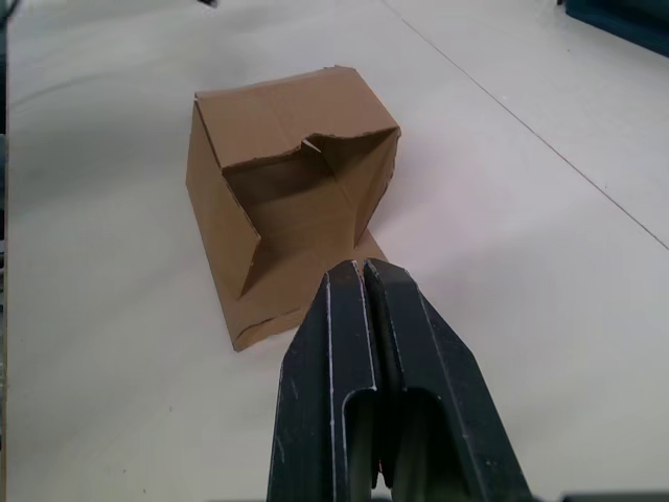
Tell me the distance between the camera and the spot at pixel <612, 203>. Measure in centimeters.
29.7 centimetres
Depth check: is the spot at pixel <213, 309> in front of the spot at pixel <487, 400> from the camera's point of view? Answer yes or no.
No
Given 10 centimetres, is the spot at pixel <169, 291> nearer the camera than that? Answer yes or no.
No
What's the length of the vector from the spot at pixel <431, 39> to the spot at pixel <612, 203>, in centimeters?
24.0 centimetres
